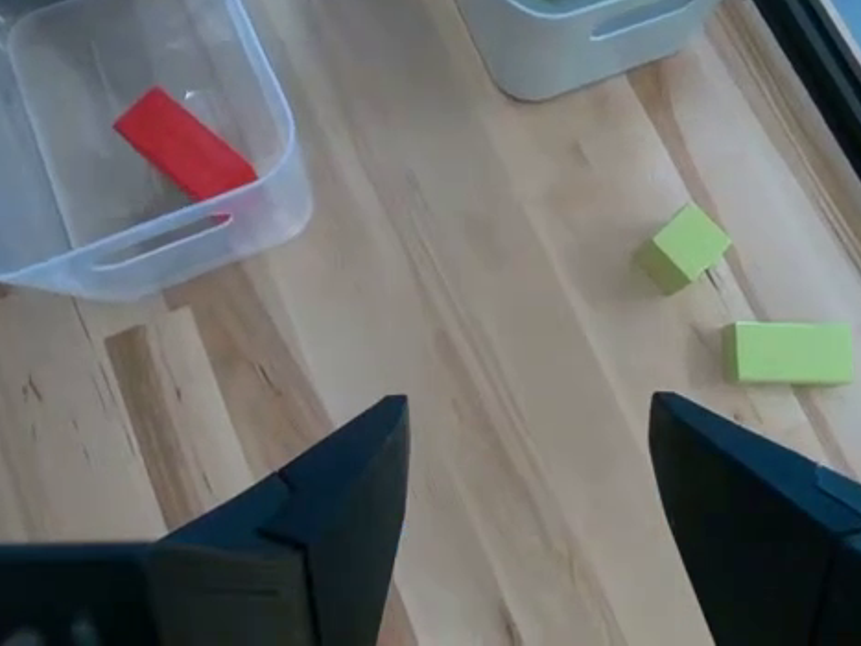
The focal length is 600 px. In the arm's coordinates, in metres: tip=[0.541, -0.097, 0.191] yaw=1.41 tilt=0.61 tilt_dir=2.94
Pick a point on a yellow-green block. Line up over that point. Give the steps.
Yellow-green block: pixel (797, 353)
Going straight down, the gripper lands at: (490, 449)
Error right in the image ≈ 0.154 m
Error up in the image ≈ 0.046 m
Image right, in the arm's axes = (cos(yaw), sin(yaw)) = (cos(1.41), sin(1.41)) = (0.160, 0.987)
Image up, in the arm's axes = (-sin(yaw), cos(yaw)) = (-0.987, 0.160)
Move = error right × image right + error up × image up = 0.154 × (0.160, 0.987) + 0.046 × (-0.987, 0.160) = (-0.021, 0.159) m
Goal = tip + move = (0.541, -0.097) + (-0.021, 0.159) = (0.520, 0.062) m
Length of the move = √((-0.021)² + 0.159²) = 0.160 m
Already lined up (within 0.02 m)? 0.160 ≥ 0.02, so no
